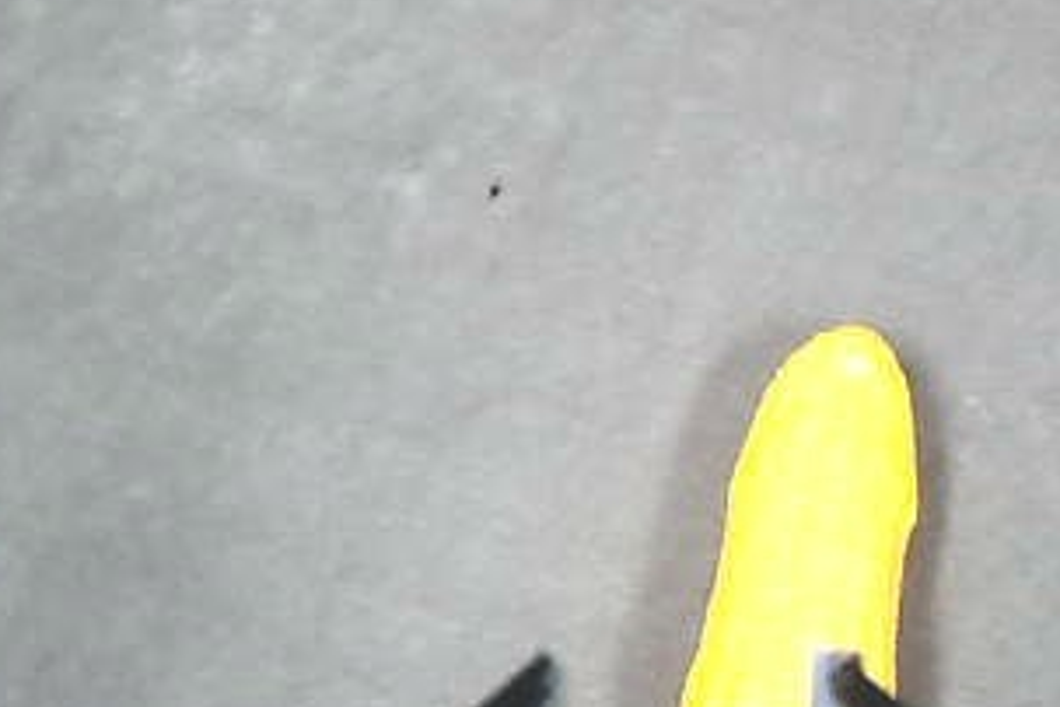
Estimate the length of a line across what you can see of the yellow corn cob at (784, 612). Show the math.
Real size ≈ 3.9 cm
Opposite edges: (712, 596), (893, 636)
Size in pixels = sqrt((893 - 712)^2 + (636 - 596)^2) = 185 px
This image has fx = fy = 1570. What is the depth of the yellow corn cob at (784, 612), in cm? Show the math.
Distance from the camera = focal length * real size / size in pixels = 1570 * 3.9 / 185 = 33.1 cm
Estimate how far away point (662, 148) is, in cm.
43.1
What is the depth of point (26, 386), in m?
0.40
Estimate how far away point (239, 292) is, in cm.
41.0
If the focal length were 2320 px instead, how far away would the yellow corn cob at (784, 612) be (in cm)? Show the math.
Distance from the camera = focal length * real size / size in pixels = 2320 * 3.9 / 185 = 48.9 cm
